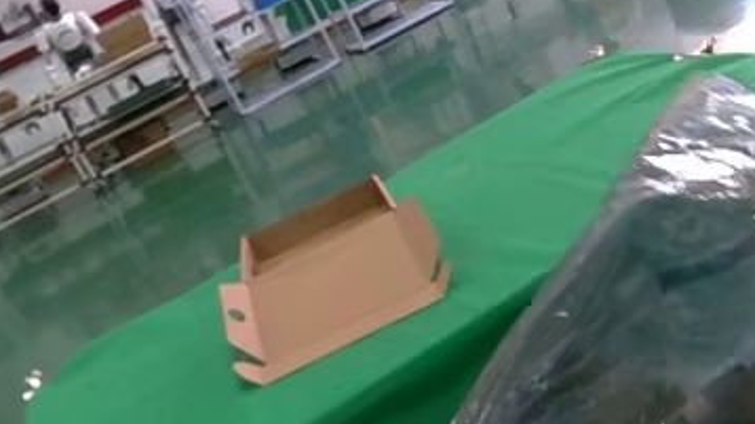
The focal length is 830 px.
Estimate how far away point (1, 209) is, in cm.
699.2
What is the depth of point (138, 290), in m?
4.140
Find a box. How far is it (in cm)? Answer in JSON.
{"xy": [346, 266], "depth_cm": 115.5}
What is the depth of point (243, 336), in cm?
104.8
